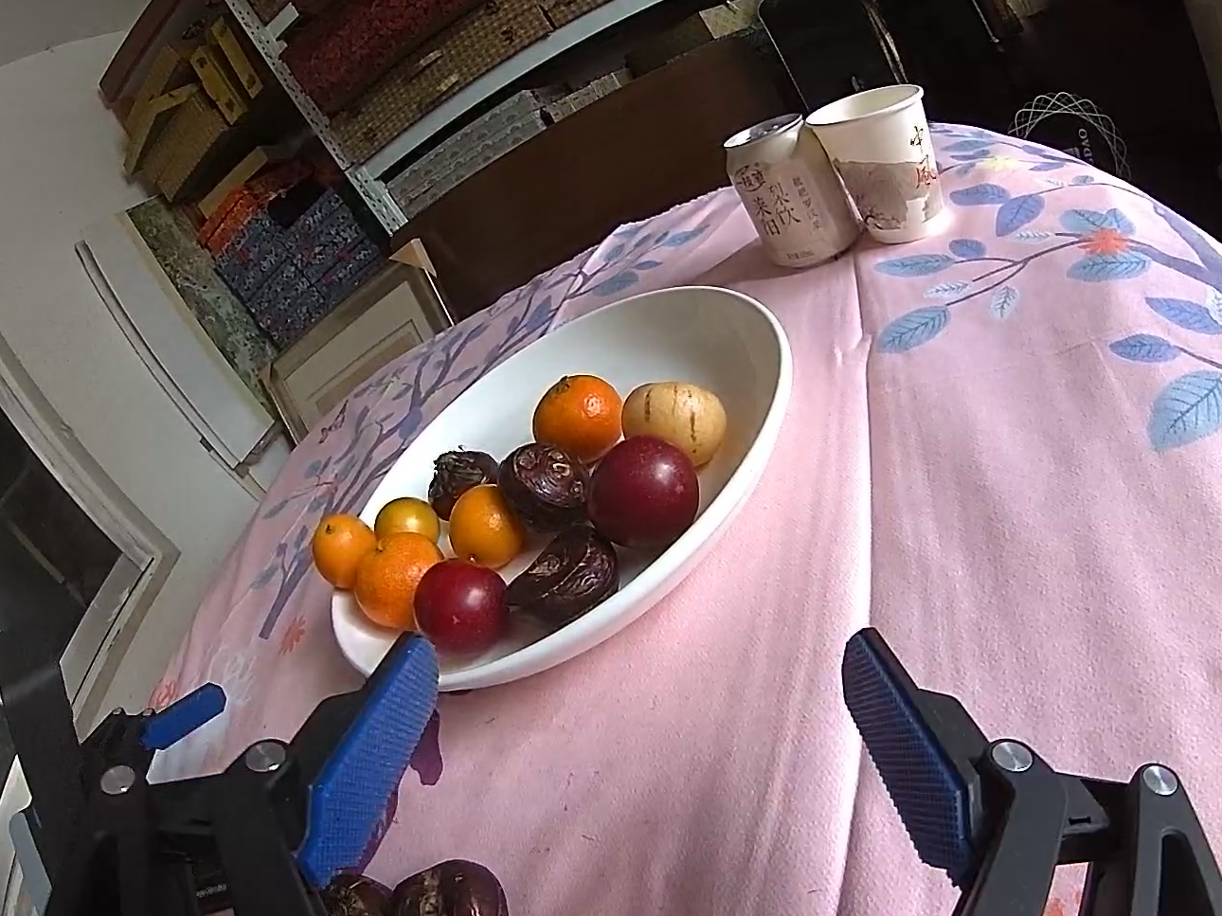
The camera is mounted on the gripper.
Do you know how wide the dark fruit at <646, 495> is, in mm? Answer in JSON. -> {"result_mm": 37}
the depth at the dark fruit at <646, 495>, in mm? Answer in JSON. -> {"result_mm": 195}
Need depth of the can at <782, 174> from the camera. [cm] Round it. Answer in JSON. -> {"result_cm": 30}
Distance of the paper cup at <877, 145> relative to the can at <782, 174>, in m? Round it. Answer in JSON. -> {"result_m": 0.06}
